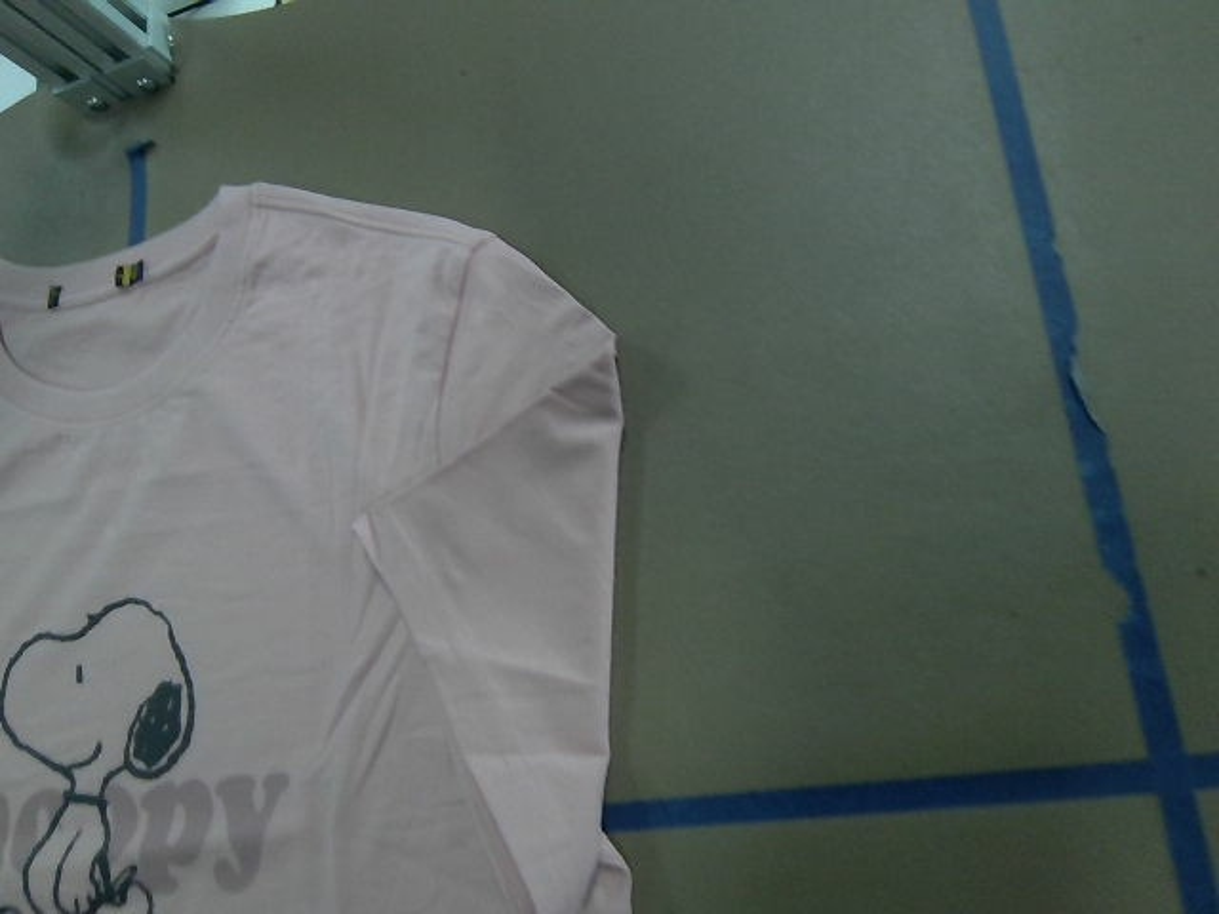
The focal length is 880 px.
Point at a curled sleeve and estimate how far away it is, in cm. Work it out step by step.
Pixel: (492, 551)
Edges: (484, 242), (496, 861)
Apparent size = √((496 - 484)² + (861 - 242)²) = 619 px
Real size ≈ 23.8 cm
Depth = focal length · real size / apparent size = 880 · 23.8 / 619 = 33.8 cm
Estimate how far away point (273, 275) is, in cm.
40.7
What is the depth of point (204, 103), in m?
0.45
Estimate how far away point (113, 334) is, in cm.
43.2
